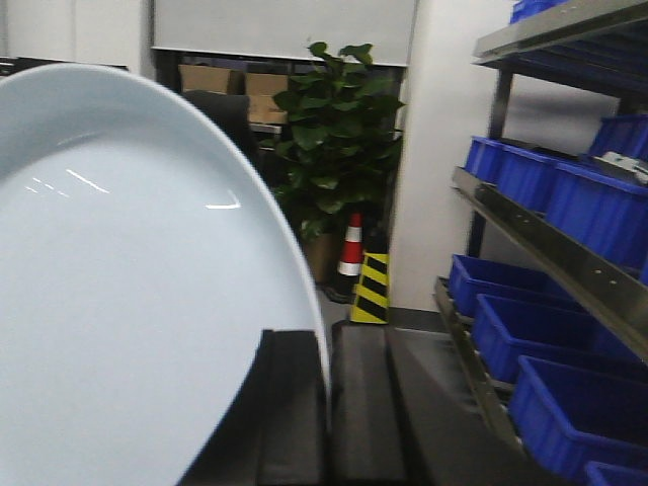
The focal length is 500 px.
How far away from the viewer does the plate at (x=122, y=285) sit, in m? 0.17 meters
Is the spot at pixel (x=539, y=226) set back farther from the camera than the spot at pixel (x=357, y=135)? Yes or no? No
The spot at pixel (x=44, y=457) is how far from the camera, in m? 0.17 meters
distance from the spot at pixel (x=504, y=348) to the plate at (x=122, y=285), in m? 1.54 meters
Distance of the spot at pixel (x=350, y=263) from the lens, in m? 2.88 meters
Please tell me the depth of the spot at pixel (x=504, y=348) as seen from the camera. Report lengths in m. 1.54 meters
